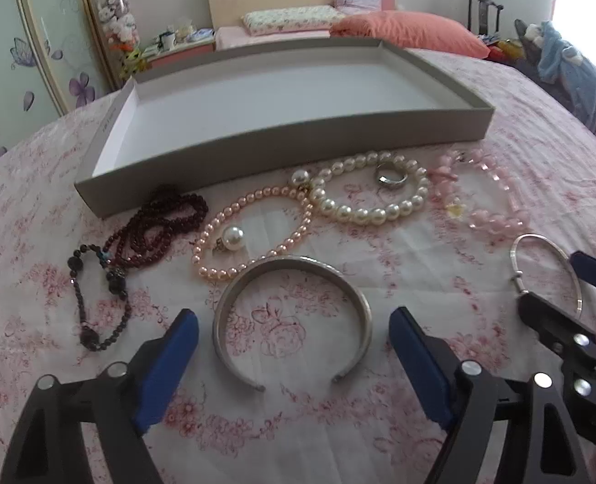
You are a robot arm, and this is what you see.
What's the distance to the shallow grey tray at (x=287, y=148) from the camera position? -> Estimated at 16.4 cm.
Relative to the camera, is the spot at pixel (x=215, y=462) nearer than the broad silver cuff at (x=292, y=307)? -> yes
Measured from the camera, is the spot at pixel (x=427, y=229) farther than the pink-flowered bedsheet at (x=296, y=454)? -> yes
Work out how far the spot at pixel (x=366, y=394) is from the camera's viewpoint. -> Somewhere near 10.1 cm.
